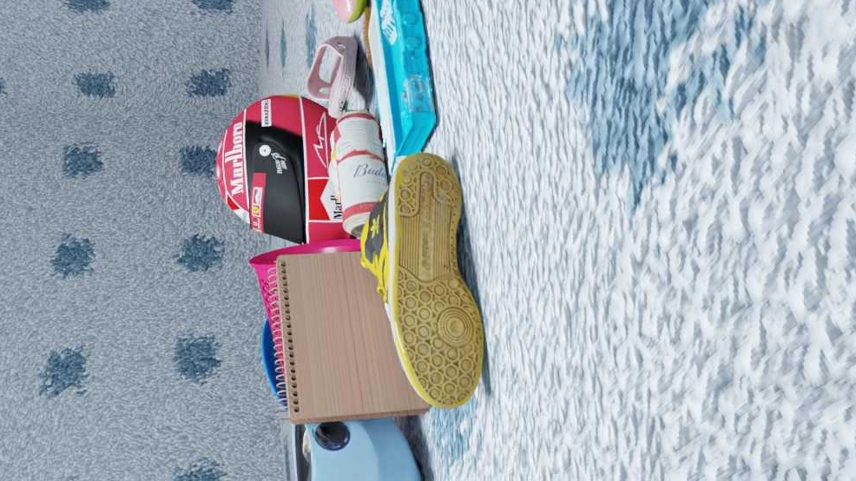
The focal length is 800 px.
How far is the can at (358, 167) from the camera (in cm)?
108.1
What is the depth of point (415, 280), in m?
0.73
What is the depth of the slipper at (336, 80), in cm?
122.6
